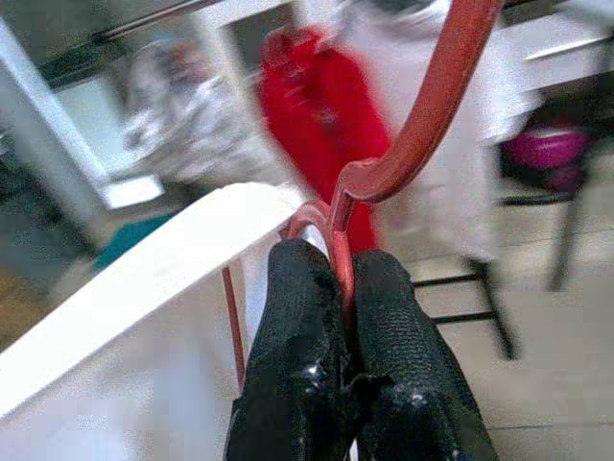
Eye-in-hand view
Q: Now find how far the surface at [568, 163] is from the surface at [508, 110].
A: 26 cm
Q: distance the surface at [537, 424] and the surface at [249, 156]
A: 80 cm
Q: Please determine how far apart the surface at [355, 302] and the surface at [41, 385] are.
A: 13 cm
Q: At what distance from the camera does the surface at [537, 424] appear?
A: 80 cm
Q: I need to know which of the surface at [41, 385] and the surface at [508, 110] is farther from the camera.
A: The surface at [508, 110]
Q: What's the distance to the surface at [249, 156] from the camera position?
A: 70 cm
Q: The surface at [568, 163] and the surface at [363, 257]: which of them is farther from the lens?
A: The surface at [568, 163]
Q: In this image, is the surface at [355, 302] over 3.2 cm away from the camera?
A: Yes
